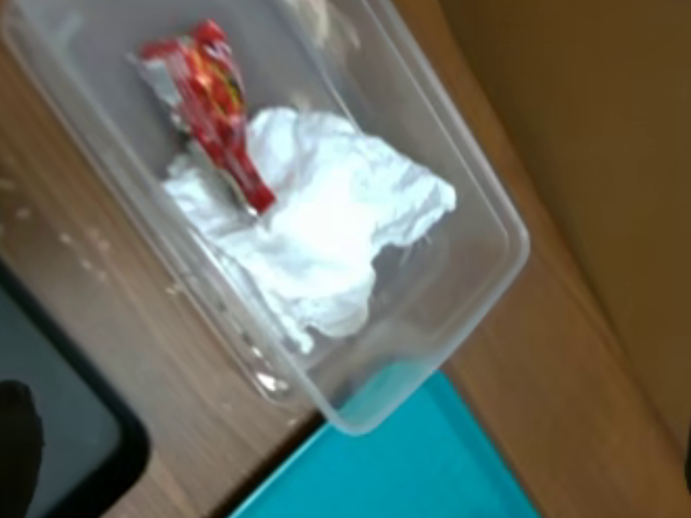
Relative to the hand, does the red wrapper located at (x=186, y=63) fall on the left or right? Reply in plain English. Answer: To bring the tool in line with the red wrapper, nudge it left.
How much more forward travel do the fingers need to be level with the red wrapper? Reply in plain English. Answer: The approach-axis offset between the TCP and the red wrapper is 357 mm.
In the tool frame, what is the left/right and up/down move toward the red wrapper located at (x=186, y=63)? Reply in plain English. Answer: Aligning the claw with the red wrapper located at (x=186, y=63) in the gripper's own frame takes 118 mm to the left and 53 mm down.
